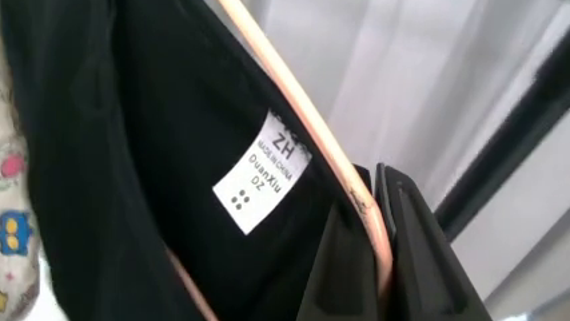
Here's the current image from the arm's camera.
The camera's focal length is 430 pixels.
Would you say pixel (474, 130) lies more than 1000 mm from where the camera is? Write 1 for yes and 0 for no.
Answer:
0
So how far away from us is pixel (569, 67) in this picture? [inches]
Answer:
6.5 in.
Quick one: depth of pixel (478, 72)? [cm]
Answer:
65.0 cm.
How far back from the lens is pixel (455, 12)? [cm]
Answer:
58.5 cm.
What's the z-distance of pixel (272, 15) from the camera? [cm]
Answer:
62.4 cm.
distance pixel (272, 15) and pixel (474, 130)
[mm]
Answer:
391 mm.
